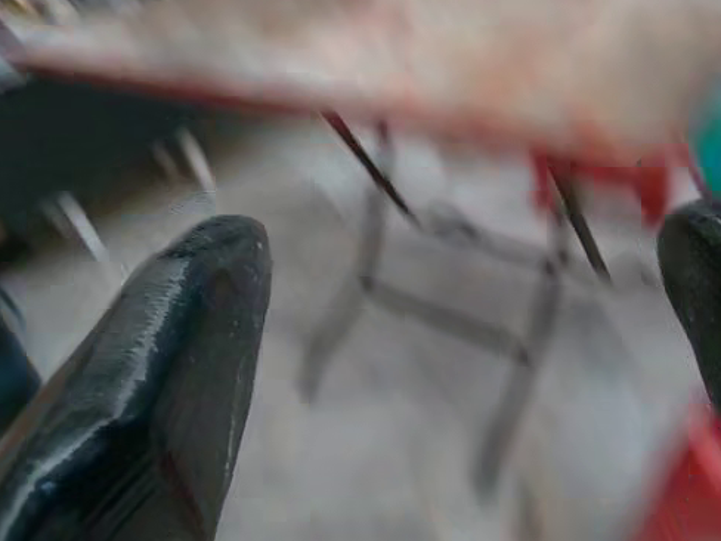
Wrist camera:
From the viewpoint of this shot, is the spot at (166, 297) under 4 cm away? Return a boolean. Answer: False
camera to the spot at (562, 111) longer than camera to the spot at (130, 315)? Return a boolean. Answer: True
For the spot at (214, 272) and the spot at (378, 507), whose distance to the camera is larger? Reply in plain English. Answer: The farther one is the spot at (378, 507).
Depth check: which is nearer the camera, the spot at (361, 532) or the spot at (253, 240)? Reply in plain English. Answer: The spot at (253, 240), it seems.
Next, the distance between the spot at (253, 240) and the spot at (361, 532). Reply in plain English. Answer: Around 87.1 cm, point to point.
